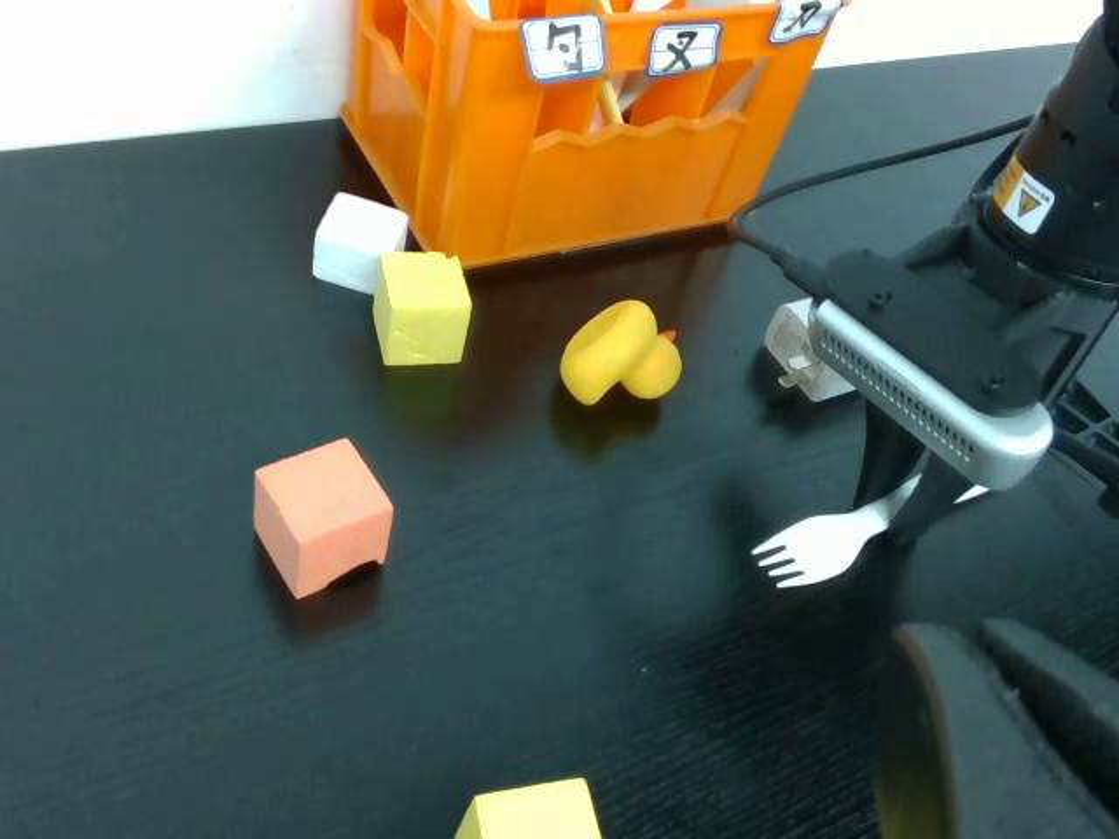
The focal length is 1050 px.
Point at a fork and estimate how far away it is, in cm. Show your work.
Pixel: (822, 546)
Edges: (835, 515), (854, 563)
Apparent span = √((854 − 835)² + (563 − 515)²) = 52 px
Actual span ≈ 2.2 cm
Distance = focal length × actual span / apparent span = 1050 × 2.2 / 52 = 44.4 cm
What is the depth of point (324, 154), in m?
0.561
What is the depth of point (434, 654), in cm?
38.3
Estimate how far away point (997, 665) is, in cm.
9.9
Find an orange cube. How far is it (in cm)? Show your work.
Pixel: (320, 506)
Edges: (263, 541), (382, 488)
Apparent span = √((382 − 263)² + (541 − 488)²) = 130 px
Actual span ≈ 5.0 cm
Distance = focal length × actual span / apparent span = 1050 × 5.0 / 130 = 40.4 cm
